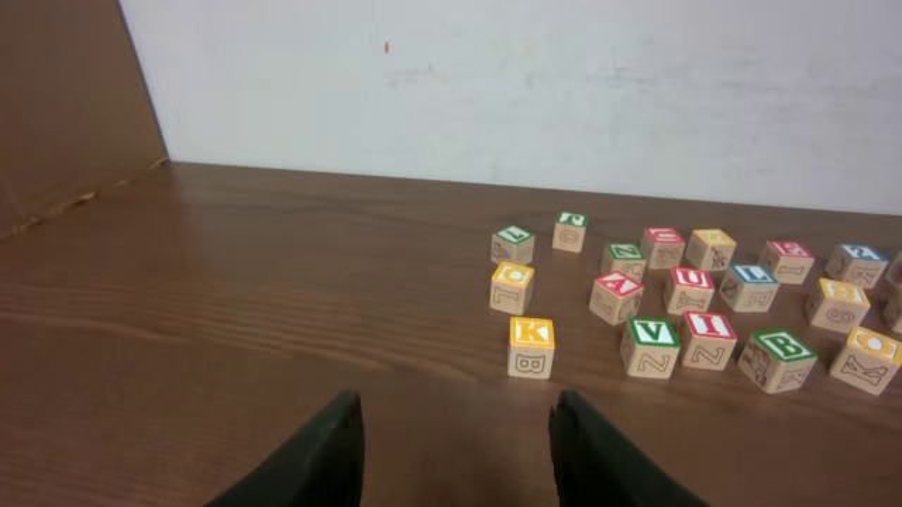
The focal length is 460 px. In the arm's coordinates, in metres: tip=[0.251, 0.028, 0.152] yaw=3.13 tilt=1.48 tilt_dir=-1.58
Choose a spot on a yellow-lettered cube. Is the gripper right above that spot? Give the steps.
Yellow-lettered cube: pixel (530, 349)
Spot straight below the gripper: below the picture
Gap right in the picture: about 0.056 m
Gap up in the picture: about 0.168 m
Picture right, in the arm's axes = (cos(yaw), sin(yaw)) = (cos(3.13), sin(3.13)) = (-1.000, 0.012)
Picture up, in the arm's axes = (-sin(yaw), cos(yaw)) = (-0.012, -1.000)
Move = gap right * picture right + gap up * picture up = 0.056 * (-1.000, 0.012) + 0.168 * (-0.012, -1.000) = (-0.058, -0.167) m
New position = tip + move = (0.251, 0.028) + (-0.058, -0.167) = (0.193, -0.139) m
Distance to move = sqrt((-0.058)^2 + (-0.167)^2) = 0.177 m
Lined up (within 0.02 m)? 0.177 >= 0.02, so no
